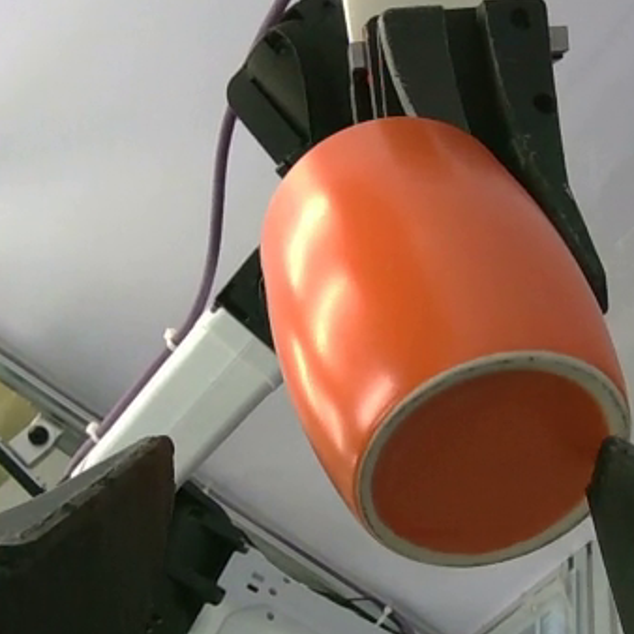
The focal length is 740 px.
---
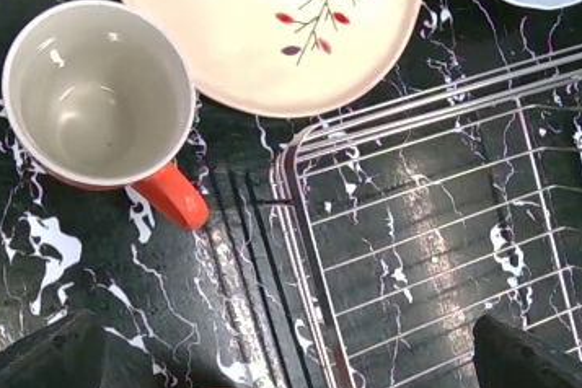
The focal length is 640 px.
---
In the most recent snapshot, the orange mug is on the left.
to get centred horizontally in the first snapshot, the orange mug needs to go left.
